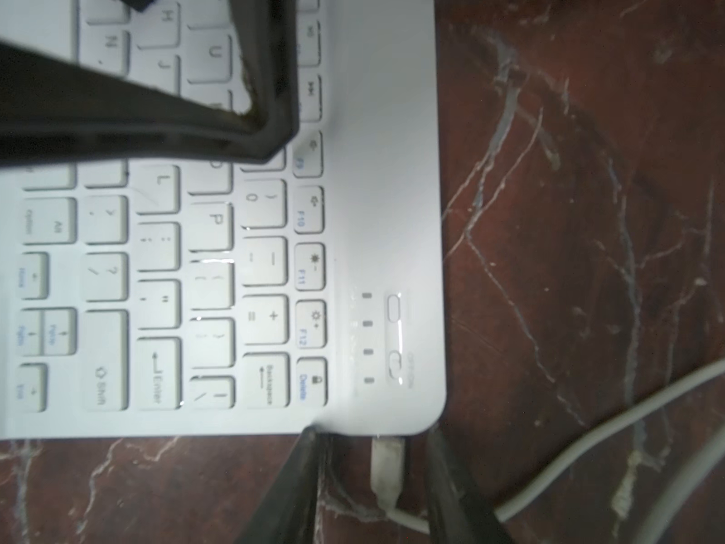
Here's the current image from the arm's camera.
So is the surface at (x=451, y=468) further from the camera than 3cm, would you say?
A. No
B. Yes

B

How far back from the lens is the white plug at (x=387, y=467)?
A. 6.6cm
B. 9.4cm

B

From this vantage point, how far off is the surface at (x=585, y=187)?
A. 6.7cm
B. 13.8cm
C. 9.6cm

C

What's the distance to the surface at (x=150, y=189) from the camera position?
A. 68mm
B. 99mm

B

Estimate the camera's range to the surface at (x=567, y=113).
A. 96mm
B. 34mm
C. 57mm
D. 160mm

A

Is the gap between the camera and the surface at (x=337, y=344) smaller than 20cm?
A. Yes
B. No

A

